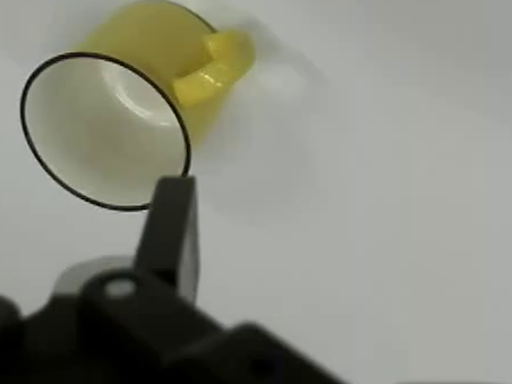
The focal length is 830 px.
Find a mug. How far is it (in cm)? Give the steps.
Pixel: (121, 101)
Endpoints: (69, 191), (179, 6)
Size in pixels = √((179 − 69)² + (191 − 6)²) = 215 px
Physical size ≈ 12.0 cm
Distance from the camera = focal length × physical size / size in pixels = 830 × 12.0 / 215 = 46.3 cm
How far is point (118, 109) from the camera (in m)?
0.499
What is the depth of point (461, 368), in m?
0.560
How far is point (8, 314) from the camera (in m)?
0.110
